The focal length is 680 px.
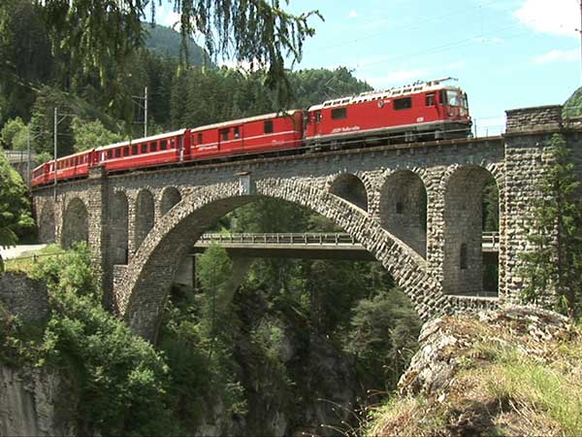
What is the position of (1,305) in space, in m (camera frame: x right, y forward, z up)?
(-9.10, 20.92, -2.73)

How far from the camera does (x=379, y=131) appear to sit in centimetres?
1787

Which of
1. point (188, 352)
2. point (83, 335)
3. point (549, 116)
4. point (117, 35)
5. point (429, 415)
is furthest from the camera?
point (188, 352)

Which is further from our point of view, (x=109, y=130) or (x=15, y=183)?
(x=109, y=130)

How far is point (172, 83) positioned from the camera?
79250 millimetres

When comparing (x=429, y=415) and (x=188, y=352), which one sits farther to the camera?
(x=188, y=352)

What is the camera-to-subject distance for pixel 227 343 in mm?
30752

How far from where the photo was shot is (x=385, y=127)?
17739 mm

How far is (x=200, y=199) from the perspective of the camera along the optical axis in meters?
23.7

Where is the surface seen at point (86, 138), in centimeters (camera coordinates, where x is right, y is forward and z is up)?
(-1641, 5373, 643)

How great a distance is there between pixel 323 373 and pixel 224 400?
10.4 m

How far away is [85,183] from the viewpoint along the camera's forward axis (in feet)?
102

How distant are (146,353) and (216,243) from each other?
7937 millimetres

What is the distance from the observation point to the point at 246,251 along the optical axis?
3037 centimetres

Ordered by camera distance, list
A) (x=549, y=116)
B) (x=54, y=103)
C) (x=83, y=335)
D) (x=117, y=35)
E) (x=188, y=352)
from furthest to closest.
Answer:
(x=54, y=103) > (x=188, y=352) > (x=83, y=335) > (x=549, y=116) > (x=117, y=35)

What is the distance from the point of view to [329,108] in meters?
19.2

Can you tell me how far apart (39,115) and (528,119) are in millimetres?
48998

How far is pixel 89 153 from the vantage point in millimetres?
32013

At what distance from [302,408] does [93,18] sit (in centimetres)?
2963

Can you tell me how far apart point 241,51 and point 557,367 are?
4.63m

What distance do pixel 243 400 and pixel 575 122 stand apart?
2048 centimetres

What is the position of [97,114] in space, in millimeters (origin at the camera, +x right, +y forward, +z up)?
(-18940, 65478, 10208)

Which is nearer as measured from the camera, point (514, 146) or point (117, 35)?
point (117, 35)
